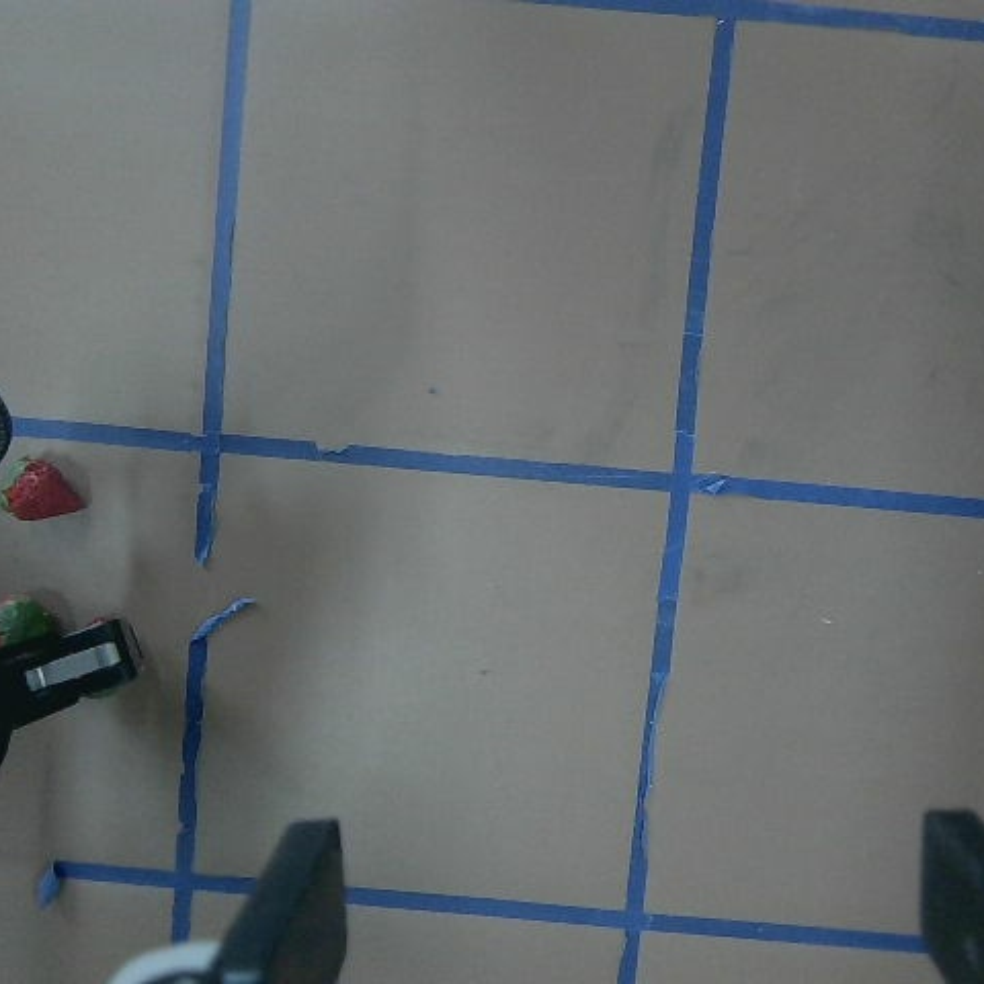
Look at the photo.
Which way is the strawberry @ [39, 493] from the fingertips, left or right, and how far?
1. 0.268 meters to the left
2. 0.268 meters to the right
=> 1.
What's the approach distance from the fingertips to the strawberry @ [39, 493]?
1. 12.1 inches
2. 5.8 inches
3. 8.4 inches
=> 1.
